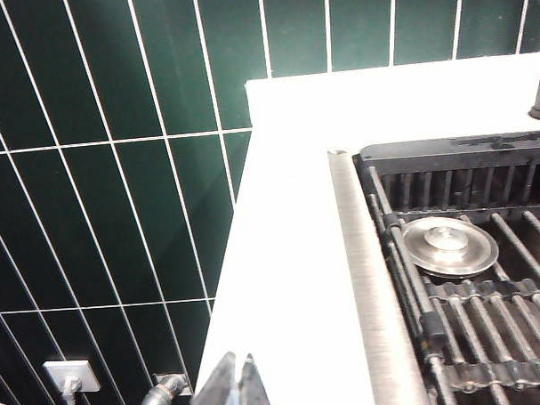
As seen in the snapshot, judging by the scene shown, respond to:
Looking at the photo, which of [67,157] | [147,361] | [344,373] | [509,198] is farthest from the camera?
[147,361]

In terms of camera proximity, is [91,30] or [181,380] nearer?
[91,30]

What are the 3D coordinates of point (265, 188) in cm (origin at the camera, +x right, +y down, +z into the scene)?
(-0.4, -1.4, 38.2)

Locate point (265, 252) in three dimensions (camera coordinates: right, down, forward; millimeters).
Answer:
(-3, 36, 293)

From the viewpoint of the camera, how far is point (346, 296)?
243 mm

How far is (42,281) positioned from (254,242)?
0.566m

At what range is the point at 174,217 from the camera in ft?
2.081

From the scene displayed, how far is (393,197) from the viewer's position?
42.3 centimetres

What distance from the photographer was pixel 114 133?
570 millimetres

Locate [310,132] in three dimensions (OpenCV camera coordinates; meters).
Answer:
(0.051, -0.088, 0.505)

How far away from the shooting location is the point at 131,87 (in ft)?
1.758

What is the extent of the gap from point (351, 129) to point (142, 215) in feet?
1.140

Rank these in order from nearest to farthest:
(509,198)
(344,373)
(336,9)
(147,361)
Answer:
1. (344,373)
2. (509,198)
3. (336,9)
4. (147,361)

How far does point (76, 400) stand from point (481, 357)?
877mm

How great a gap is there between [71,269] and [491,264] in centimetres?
63.4

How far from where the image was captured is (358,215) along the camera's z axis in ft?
1.048

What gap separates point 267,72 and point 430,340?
39.5cm

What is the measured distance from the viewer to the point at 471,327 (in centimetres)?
29.5

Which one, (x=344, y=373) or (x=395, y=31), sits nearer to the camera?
(x=344, y=373)

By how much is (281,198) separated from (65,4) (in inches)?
14.48

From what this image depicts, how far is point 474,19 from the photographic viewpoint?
0.479m

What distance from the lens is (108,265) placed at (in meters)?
0.687

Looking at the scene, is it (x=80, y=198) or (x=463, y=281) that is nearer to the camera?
(x=463, y=281)
